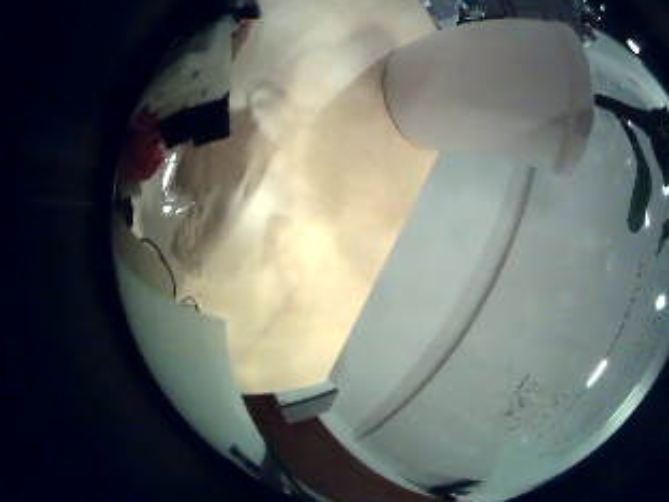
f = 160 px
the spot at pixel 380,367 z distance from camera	77 cm.
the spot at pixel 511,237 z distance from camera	33 cm.
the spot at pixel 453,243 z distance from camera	52 cm.
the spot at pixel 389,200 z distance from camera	21 cm.
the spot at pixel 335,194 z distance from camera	18 cm.
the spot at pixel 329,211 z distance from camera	18 cm.
